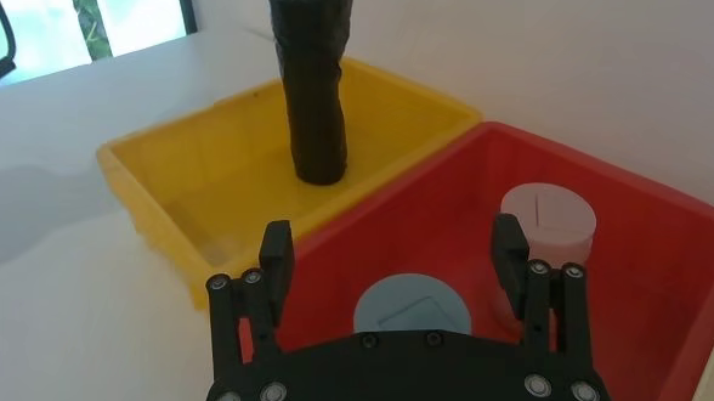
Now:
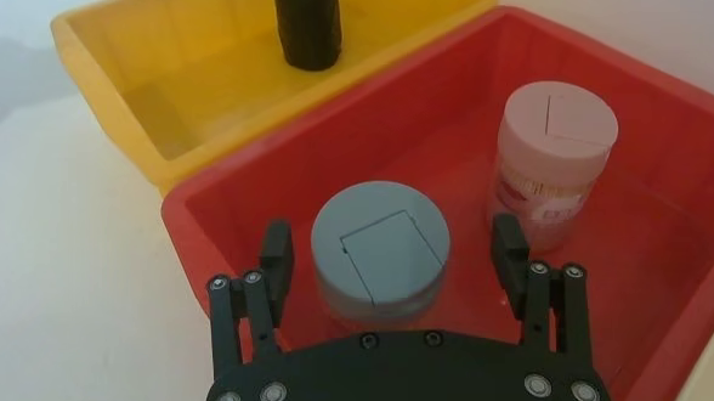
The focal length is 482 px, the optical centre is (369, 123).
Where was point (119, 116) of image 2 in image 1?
[166, 230]
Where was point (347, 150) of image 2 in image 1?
[365, 252]
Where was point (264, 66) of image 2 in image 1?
[277, 182]
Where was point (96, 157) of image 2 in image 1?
[127, 273]
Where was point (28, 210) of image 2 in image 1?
[64, 327]
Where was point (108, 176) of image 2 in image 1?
[140, 290]
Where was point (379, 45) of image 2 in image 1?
[379, 160]
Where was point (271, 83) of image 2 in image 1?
[285, 197]
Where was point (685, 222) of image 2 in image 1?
[669, 303]
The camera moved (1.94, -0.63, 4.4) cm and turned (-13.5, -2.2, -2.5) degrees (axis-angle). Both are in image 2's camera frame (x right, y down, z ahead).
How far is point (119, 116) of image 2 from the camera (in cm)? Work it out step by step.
In image 1: (166, 230)
Lens distortion: small
Without the rotation = (166, 230) rotated by (13.5, 2.2, 2.5) degrees = (190, 106)
Disparity in x = 190 - 119 = 71 px
Pixels from centre = 190 - 369 = -179 px
Depth = (focal length × move right - pixels from centre × move ahead) / disparity = (482 × 1.94 - (-179) × 4.4) / 71 = (935.08 - (-787.6)) / 71 = 1722.68 / 71 = 24.3 cm
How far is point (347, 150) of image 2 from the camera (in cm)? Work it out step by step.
In image 1: (365, 252)
Lens distortion: small
Without the rotation = (365, 252) rotated by (13.5, 2.2, 2.5) degrees = (380, 136)
Disparity in x = 380 - 347 = 33 px
Pixels from centre = 380 - 369 = 11 px
Depth = (focal length × move right - pixels from centre × move ahead) / disparity = (482 × 1.94 - 11 × 4.4) / 33 = (935.08 - 48.4) / 33 = 886.68 / 33 = 26.9 cm
